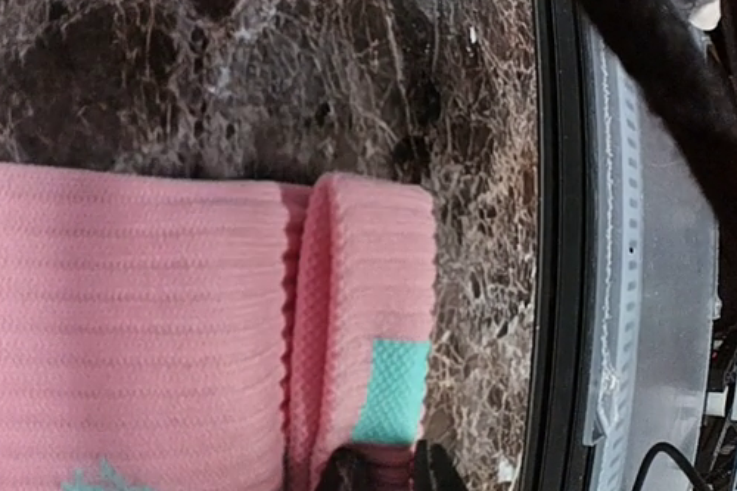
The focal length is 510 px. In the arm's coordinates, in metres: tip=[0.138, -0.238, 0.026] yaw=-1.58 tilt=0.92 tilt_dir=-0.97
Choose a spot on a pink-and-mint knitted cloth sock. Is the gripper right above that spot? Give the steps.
Pink-and-mint knitted cloth sock: at (140, 342)
Where the gripper would land: (339, 446)
Error right in the picture ≈ -0.046 m
Error up in the picture ≈ 0.033 m
Picture right, in the arm's axes = (cos(yaw), sin(yaw)) = (cos(-1.58), sin(-1.58)) = (-0.009, -1.000)
Picture up, in the arm's axes = (-sin(yaw), cos(yaw)) = (1.000, -0.009)
Move = error right × picture right + error up × picture up = -0.046 × (-0.009, -1.000) + 0.033 × (1.000, -0.009) = (0.033, 0.046) m
New position = tip + move = (0.138, -0.238) + (0.033, 0.046) = (0.171, -0.192) m
Distance to move = √(0.033² + 0.046²) = 0.057 m
Lined up (within 0.02 m)? 0.057 ≥ 0.02, so no
